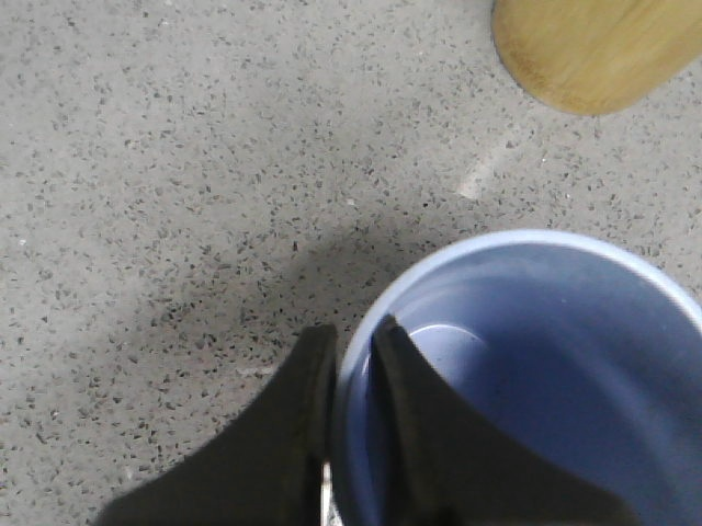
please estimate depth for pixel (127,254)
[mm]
Close to 202 millimeters.
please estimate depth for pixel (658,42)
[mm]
Close to 168 millimeters.
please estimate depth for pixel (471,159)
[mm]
Close to 222 millimeters.
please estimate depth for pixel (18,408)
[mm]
Close to 187 millimeters.
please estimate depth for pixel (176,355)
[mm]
Close to 196 millimeters.
